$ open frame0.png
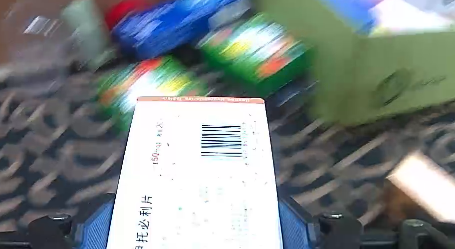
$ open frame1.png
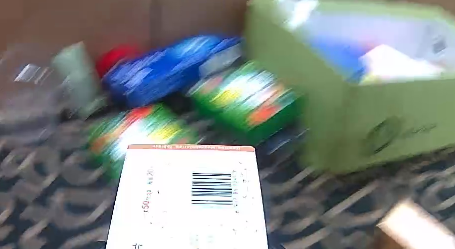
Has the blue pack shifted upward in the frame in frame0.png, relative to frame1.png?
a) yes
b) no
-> a
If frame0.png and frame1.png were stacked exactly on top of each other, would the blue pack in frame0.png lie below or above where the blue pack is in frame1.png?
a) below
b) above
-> b
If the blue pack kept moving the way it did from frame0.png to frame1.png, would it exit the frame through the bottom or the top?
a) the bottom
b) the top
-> a
